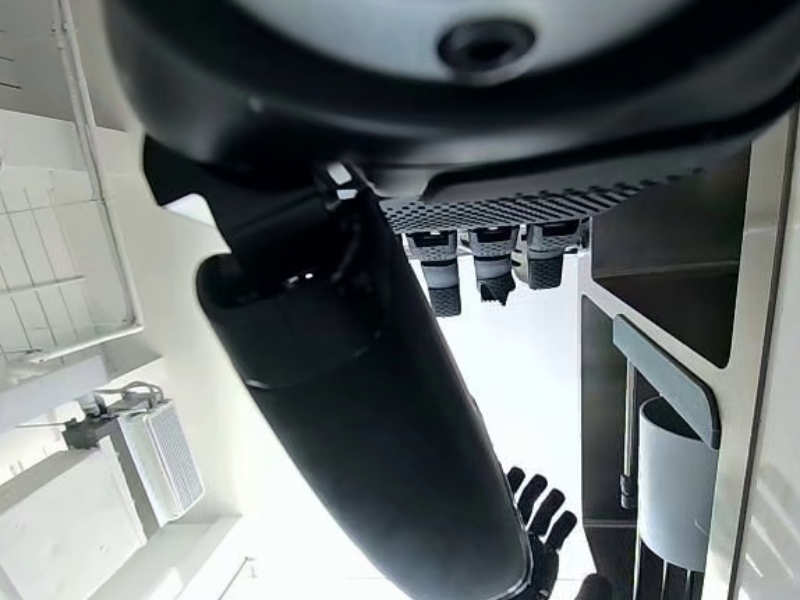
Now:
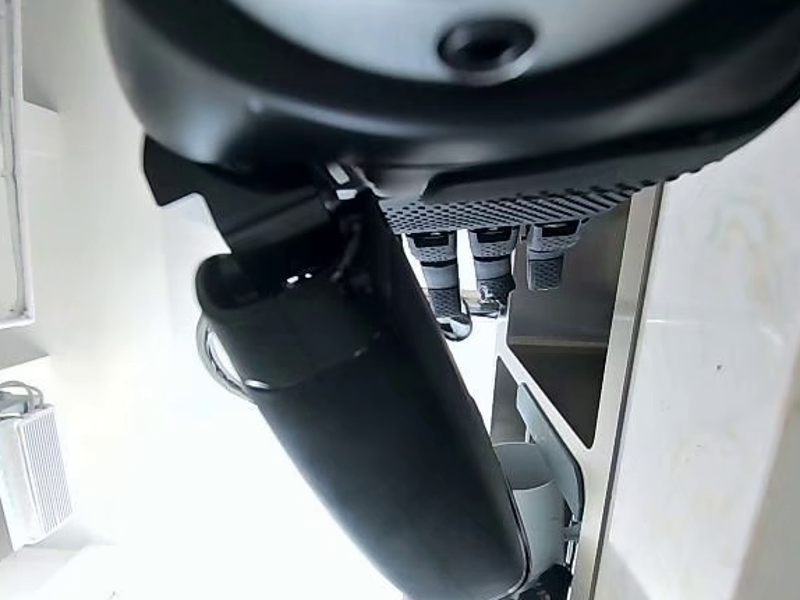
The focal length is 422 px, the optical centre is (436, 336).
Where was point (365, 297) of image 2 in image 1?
on the gripper
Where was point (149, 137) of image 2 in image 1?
on the gripper
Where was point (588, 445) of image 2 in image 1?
[722, 365]
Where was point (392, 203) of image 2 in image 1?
on the gripper
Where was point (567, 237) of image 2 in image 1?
on the gripper
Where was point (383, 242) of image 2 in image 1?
on the gripper
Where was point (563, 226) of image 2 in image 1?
on the gripper
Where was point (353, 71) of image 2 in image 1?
on the gripper
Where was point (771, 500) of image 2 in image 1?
out of view
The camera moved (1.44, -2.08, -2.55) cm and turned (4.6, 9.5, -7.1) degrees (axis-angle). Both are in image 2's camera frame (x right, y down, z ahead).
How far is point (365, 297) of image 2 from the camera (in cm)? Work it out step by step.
Same point in image 1: it moves with the camera, so can't triangulate
Depth by eye ≈ 6.1 cm
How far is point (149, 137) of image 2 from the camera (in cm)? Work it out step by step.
Same point in image 1: it moves with the camera, so can't triangulate
Depth by eye ≈ 5.4 cm
